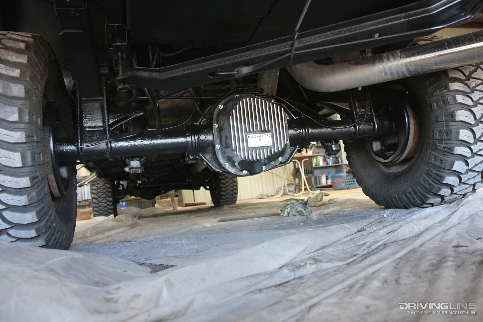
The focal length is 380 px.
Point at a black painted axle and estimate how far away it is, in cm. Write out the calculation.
Location: (204, 139)
Opposite edges: (54, 152), (392, 125)
Span in the image = sqrt((392 - 54)^2 + (152 - 125)^2) = 339 px
Physical span ≈ 148.9 cm
Depth = focal length * physical span / span in the image = 380 * 148.9 / 339 = 166.9 cm
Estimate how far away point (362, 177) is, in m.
2.20
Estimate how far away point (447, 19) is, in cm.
132.0
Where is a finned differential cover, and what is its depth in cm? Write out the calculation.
Location: (250, 134)
Opposite edges: (240, 95), (260, 171)
Span in the image = sqrt((260 - 240)^2 + (171 - 95)^2) = 79 px
Physical span ≈ 35.0 cm
Depth = focal length * physical span / span in the image = 380 * 35.0 / 79 = 168.4 cm
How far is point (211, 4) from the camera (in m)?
1.36
